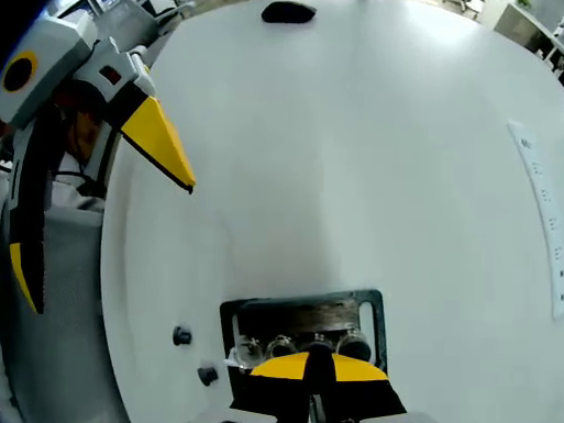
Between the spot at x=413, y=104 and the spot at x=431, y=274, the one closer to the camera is the spot at x=431, y=274.
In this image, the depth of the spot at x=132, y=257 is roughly 22 centimetres.
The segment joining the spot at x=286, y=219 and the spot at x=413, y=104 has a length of 20 centimetres.
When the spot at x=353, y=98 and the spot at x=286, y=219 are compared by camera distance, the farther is the spot at x=353, y=98.
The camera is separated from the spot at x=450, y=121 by 22 centimetres.
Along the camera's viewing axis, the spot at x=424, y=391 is 14 centimetres out.
